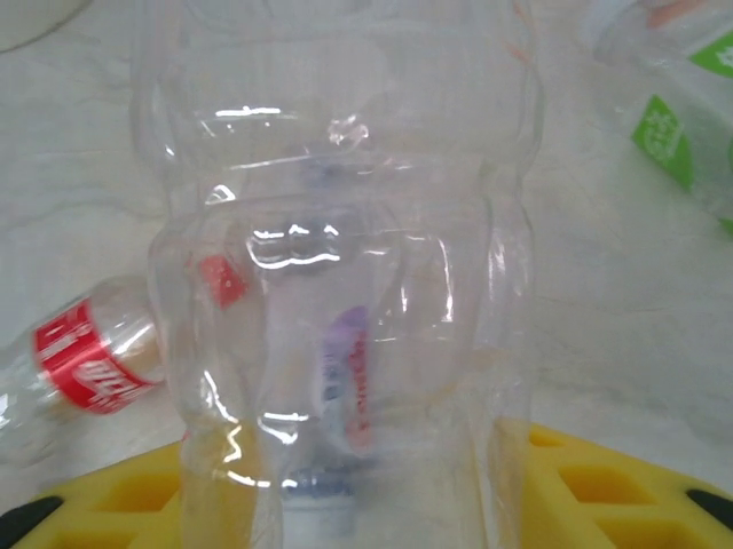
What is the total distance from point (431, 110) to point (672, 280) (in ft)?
0.53

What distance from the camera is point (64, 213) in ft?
1.05

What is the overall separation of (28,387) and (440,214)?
225 millimetres

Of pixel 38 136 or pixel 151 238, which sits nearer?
pixel 151 238

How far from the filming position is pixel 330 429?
0.589 feet

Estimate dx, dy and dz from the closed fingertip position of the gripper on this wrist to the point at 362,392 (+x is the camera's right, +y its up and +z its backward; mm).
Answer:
(-1, -14, -96)

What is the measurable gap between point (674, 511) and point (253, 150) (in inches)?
11.34

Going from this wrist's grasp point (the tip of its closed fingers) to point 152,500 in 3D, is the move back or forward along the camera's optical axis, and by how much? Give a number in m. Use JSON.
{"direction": "back", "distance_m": 0.021}

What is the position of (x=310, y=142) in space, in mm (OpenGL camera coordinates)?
(-32, 86, -290)

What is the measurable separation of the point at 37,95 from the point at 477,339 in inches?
15.90

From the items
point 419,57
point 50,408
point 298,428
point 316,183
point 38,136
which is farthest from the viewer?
point 38,136

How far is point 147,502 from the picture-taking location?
7.2 cm

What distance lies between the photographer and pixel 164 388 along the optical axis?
256 millimetres

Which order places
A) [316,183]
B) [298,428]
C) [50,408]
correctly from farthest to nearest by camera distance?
1. [316,183]
2. [50,408]
3. [298,428]

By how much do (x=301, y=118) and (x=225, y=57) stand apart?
0.282 feet

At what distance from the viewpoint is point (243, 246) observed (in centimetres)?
26.3

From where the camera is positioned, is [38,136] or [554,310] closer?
[554,310]

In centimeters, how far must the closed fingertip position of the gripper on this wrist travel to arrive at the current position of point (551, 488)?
3.9

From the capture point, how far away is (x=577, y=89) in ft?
0.86

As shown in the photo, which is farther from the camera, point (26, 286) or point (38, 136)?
point (38, 136)

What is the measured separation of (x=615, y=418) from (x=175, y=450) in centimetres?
19.5

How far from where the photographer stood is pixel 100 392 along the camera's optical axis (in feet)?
0.70

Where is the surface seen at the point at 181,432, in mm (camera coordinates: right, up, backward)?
(-98, -86, -245)

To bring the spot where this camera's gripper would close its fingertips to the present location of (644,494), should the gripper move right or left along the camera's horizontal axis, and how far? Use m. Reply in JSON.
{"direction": "right", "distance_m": 0.039}

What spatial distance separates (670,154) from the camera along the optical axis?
213mm

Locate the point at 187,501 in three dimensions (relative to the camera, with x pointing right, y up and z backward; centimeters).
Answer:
(-2.4, -3.2, -6.2)

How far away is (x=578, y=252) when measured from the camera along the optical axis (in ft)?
0.76
